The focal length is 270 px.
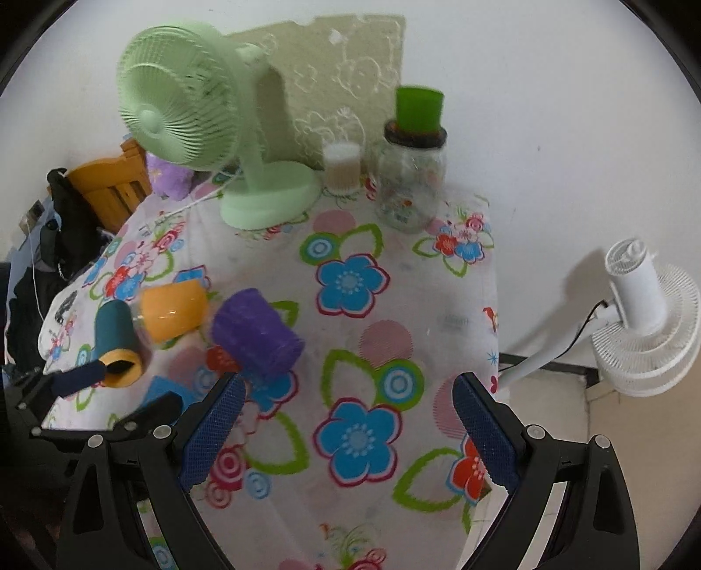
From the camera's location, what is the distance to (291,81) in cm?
31.9

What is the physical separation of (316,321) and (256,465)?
0.539 feet

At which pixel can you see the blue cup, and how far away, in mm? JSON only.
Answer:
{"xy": [156, 384], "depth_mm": 203}

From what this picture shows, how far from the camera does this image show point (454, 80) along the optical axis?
26.4cm

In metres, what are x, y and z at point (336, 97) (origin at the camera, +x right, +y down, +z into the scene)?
(-0.019, -0.315, 0.334)

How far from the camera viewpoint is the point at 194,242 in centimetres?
37.4

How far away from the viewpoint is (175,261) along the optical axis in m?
0.355

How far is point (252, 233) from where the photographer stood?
374 millimetres

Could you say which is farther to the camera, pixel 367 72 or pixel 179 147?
pixel 367 72

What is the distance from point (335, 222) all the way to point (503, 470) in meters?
0.356

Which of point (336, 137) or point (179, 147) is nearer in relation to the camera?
point (179, 147)

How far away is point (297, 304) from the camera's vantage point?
0.303 m

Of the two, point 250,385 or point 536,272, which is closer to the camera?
point 250,385

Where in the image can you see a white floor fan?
(644,320)

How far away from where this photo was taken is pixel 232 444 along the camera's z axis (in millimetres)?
220

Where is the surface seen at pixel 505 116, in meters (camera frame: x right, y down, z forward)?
(0.234, -0.273, 0.282)

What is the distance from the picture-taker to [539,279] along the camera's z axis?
52.3 cm

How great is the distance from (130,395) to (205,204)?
13.76 inches

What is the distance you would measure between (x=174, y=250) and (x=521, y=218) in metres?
0.621
